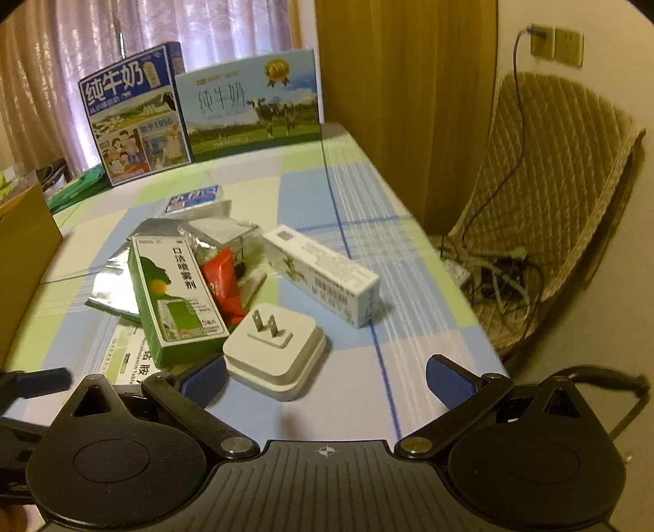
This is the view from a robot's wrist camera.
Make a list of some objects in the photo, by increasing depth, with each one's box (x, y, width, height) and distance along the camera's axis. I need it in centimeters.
- green and white box: [128, 237, 100, 132]; 20.1 cm
- white power adapter: [223, 303, 103, 98]; 20.4 cm
- green and white box: [264, 225, 116, 102]; 22.7 cm
- red plastic packet: [200, 247, 46, 80]; 25.6 cm
- chair: [448, 72, 195, 282]; 43.5 cm
- blue milk carton box: [79, 42, 112, 144]; 45.4 cm
- blue milk carton box: [176, 50, 145, 112]; 51.2 cm
- green plastic bag: [48, 164, 61, 50]; 53.8 cm

